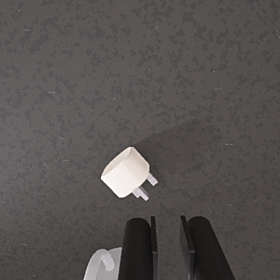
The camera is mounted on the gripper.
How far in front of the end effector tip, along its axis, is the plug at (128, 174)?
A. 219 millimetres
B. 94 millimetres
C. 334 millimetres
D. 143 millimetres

B.

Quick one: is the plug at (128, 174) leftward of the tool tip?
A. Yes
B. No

A.

